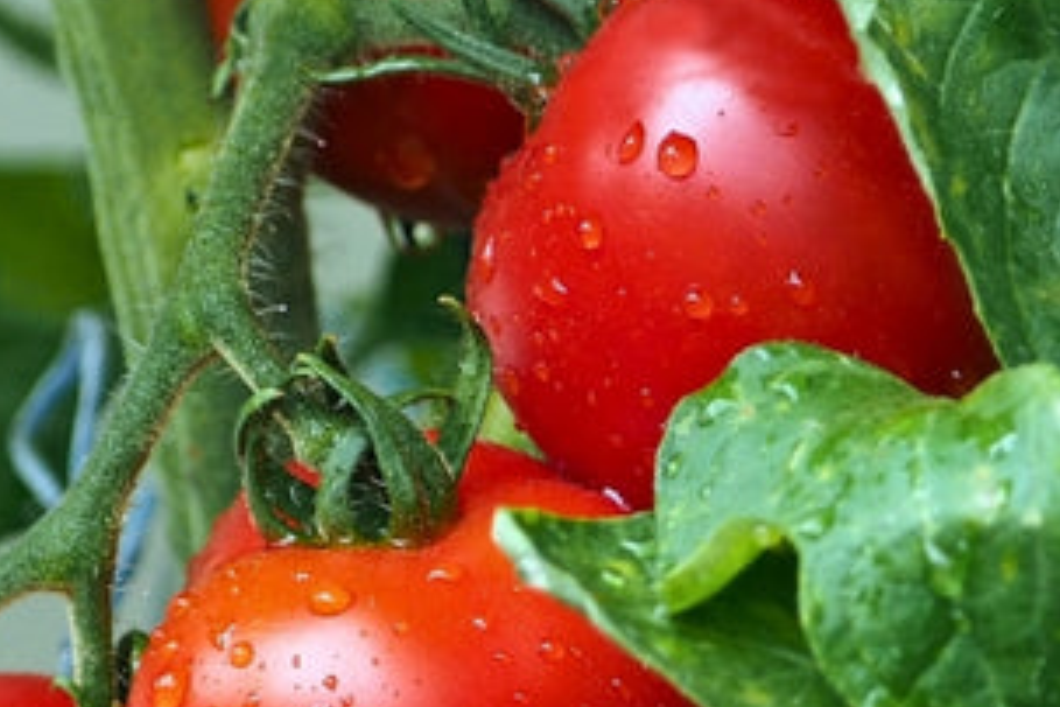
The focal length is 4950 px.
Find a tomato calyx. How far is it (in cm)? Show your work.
Position in the image: (362, 449)
Edge pixels: (246, 491), (484, 404)
Size in pixels = √((484 − 246)² + (491 − 404)²) = 253 px
Physical size ≈ 2.2 cm
Depth = focal length × physical size ÷ size in pixels = 4950 × 2.2 ÷ 253 = 43.0 cm
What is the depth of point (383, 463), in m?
0.434
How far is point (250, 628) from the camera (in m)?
0.431
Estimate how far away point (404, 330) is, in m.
0.714
